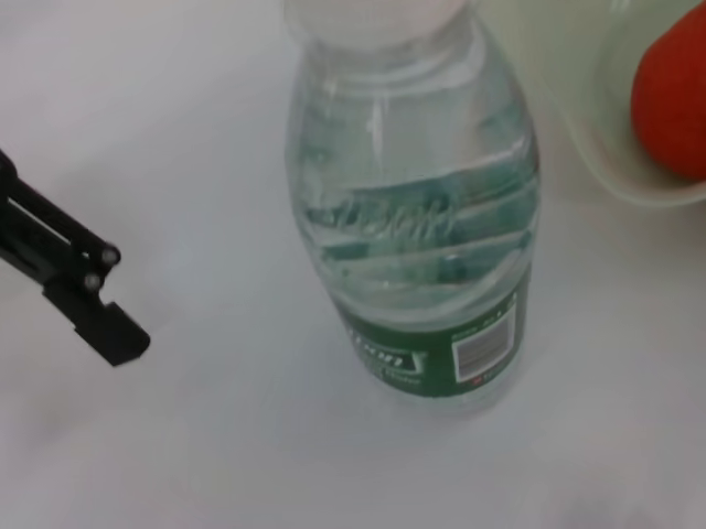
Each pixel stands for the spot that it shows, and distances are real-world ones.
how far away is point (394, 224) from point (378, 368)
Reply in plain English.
7.6 centimetres or so.

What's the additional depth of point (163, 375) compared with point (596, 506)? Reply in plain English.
Approximately 4.9 centimetres.

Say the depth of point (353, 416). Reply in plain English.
24.2 centimetres or so.

